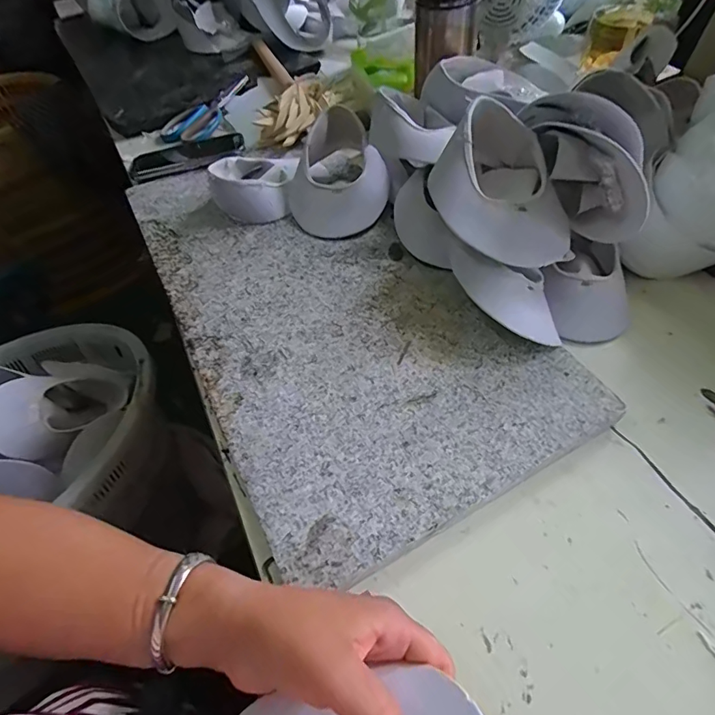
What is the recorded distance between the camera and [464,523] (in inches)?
13.47

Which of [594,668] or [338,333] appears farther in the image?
[338,333]

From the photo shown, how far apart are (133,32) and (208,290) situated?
0.865 m

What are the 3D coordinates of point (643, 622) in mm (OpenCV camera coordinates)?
(190, 176, 296)

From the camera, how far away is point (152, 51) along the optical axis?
3.069 ft

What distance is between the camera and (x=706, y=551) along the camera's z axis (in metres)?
0.319

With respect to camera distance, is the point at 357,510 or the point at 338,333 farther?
the point at 338,333

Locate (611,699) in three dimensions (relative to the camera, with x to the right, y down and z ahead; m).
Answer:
(0.156, 0.209, 0.273)

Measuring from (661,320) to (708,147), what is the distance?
0.161m

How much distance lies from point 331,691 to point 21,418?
1.905ft

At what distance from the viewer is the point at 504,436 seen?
0.356 metres

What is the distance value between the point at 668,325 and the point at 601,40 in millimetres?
590

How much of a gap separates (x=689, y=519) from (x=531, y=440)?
0.410 ft

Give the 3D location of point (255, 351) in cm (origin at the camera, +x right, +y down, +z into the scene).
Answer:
(-9.8, -0.6, 42.8)

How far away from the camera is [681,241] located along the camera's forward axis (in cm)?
44.0

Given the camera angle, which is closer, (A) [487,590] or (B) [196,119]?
(A) [487,590]

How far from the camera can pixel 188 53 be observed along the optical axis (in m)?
0.885

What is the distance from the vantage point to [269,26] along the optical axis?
2.704ft

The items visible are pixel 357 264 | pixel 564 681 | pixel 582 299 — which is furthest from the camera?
pixel 357 264

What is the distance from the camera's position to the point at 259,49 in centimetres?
78.6

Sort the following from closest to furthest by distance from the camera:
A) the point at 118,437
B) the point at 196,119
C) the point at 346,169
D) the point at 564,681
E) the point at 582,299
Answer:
1. the point at 564,681
2. the point at 582,299
3. the point at 118,437
4. the point at 346,169
5. the point at 196,119

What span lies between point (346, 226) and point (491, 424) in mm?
291

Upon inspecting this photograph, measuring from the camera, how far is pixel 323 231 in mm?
528
